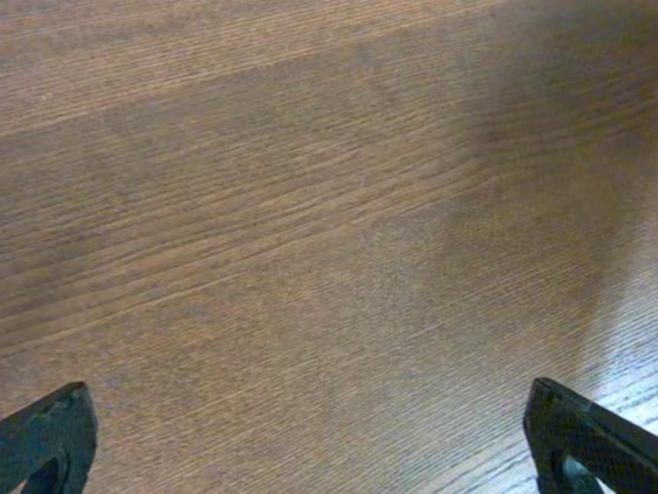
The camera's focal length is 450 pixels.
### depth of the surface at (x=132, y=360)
20.4 cm.

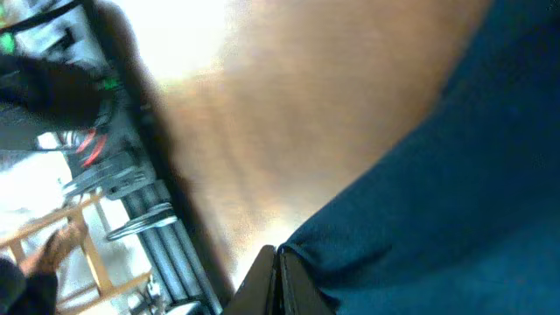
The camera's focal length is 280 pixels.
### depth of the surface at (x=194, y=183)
28.7 cm.

